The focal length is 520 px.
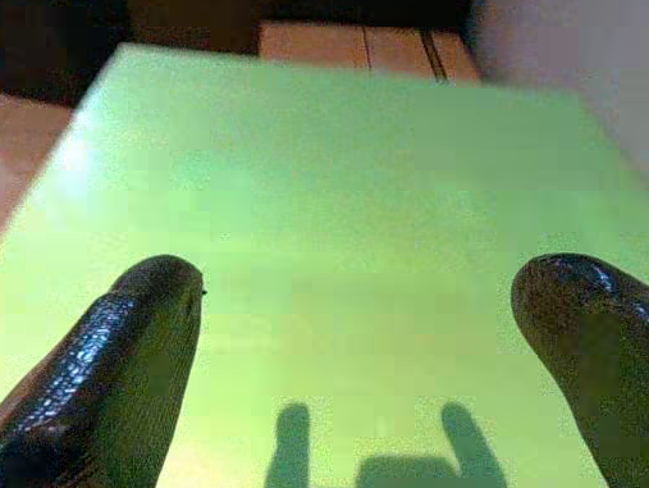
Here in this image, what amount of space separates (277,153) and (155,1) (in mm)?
572

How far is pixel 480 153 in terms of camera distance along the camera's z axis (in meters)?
0.430

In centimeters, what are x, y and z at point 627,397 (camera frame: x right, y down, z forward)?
(4.4, 2.2, 7.4)

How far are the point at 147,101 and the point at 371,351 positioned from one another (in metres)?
0.292

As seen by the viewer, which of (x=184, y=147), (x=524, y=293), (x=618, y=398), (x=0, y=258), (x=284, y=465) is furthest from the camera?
(x=184, y=147)

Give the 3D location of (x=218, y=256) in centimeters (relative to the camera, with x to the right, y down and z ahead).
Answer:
(-6.4, 0.8, 31.5)

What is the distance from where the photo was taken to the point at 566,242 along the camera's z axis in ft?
1.170

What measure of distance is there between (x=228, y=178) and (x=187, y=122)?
0.082 m

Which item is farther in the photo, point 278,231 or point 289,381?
point 278,231

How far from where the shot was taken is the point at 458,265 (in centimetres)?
32.9

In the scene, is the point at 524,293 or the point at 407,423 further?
the point at 407,423

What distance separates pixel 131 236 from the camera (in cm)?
32.0

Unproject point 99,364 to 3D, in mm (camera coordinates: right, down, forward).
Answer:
(-28, 15, 66)

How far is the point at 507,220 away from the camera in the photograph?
1.204 feet

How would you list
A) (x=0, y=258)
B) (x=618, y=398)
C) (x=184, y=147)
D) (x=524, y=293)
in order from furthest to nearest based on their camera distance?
(x=184, y=147)
(x=0, y=258)
(x=524, y=293)
(x=618, y=398)

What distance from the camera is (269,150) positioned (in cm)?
40.1

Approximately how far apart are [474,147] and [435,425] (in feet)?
0.852

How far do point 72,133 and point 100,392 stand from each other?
379 mm

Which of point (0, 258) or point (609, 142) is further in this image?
point (609, 142)

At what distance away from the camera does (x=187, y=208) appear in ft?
1.128

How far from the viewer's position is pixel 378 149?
16.45 inches

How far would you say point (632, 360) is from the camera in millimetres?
72

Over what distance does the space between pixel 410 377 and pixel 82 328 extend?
0.717 ft
